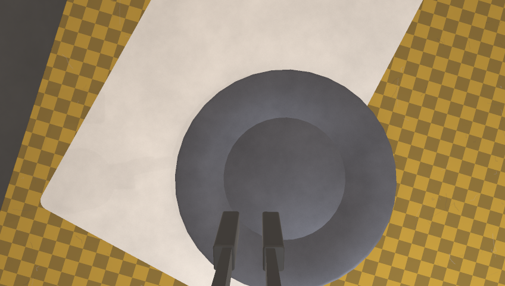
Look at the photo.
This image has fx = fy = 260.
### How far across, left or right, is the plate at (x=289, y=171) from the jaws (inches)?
Right 1.7 inches.

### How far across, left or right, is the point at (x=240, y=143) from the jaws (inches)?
Left 0.7 inches.

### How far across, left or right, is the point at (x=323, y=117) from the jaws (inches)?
Right 3.4 inches.

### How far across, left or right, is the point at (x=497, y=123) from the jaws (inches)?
Right 12.4 inches.

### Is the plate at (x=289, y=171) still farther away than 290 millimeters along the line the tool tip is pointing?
No.

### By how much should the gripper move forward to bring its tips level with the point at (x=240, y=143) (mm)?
193 millimeters.

